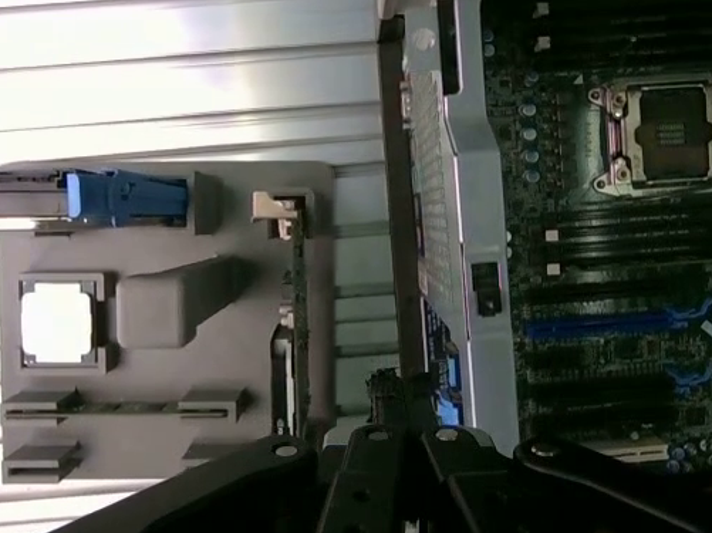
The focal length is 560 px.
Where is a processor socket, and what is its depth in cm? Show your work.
Pixel: (672, 124)
Opposite edges: (667, 76), (672, 191)
Apparent size = sqrt((672 - 667)^2 + (191 - 76)^2) = 115 px
Physical size: about 7.2 cm
Depth = focal length * physical size / apparent size = 560 * 7.2 / 115 = 35.1 cm
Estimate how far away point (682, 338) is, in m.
0.355
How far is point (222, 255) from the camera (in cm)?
36.4
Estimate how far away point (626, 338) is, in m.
0.355
